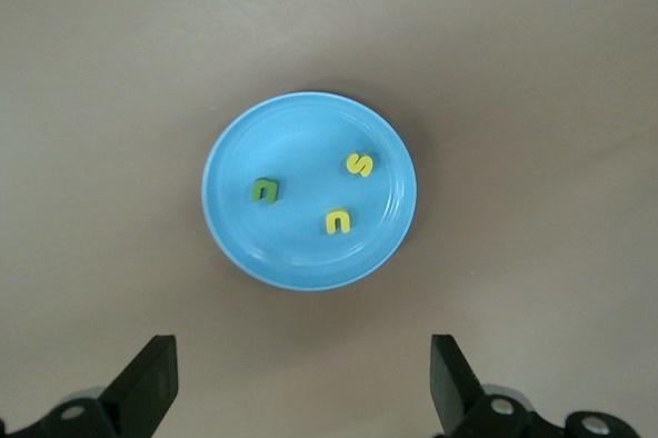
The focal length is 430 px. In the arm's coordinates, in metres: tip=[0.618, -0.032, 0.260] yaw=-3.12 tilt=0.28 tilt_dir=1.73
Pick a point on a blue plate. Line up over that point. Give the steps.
Blue plate: pixel (292, 140)
Spot straight below the gripper: (309, 149)
Offset right in the picture ≈ -0.016 m
Offset up in the picture ≈ 0.009 m
Picture right, in the arm's axes = (cos(yaw), sin(yaw)) = (cos(-3.12), sin(-3.12)) = (-1.000, -0.022)
Picture up, in the arm's axes = (-sin(yaw), cos(yaw)) = (0.022, -1.000)
Move = offset right · picture right + offset up · picture up = -0.016 · (-1.000, -0.022) + 0.009 · (0.022, -1.000) = (0.016, -0.009) m
Goal = tip + move = (0.618, -0.032) + (0.016, -0.009) = (0.634, -0.041) m
Length of the move = √(0.016² + (-0.009)²) = 0.018 m
Lined up already (within 0.02 m)? 0.018 < 0.02, so yes
